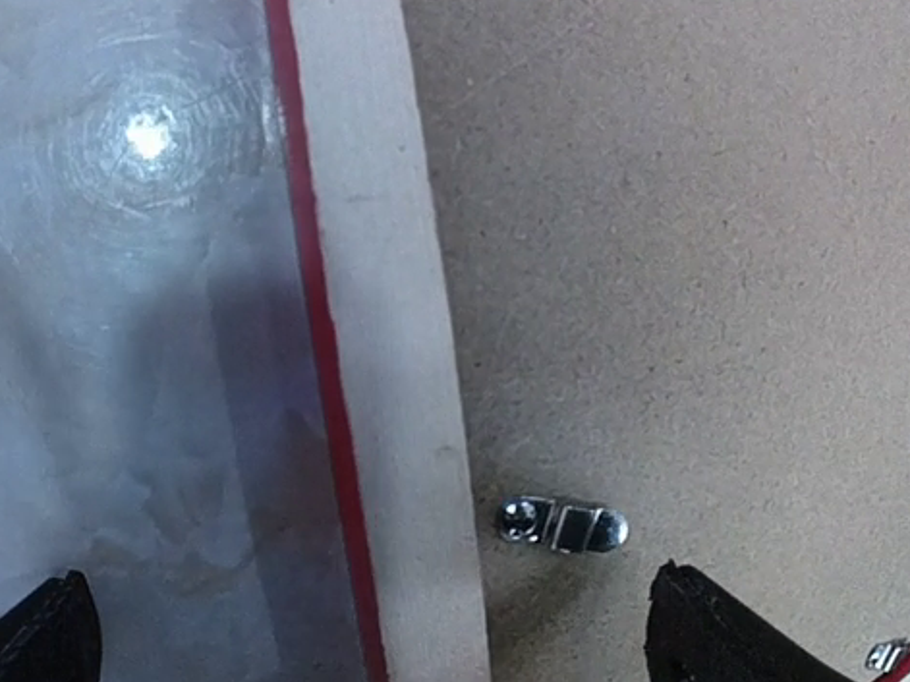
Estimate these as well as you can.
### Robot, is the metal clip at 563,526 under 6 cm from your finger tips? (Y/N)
Y

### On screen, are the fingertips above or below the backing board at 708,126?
below

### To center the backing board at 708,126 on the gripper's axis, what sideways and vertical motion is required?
6.2 cm right and 6.3 cm up

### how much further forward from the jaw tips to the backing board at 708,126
approximately 5.0 cm

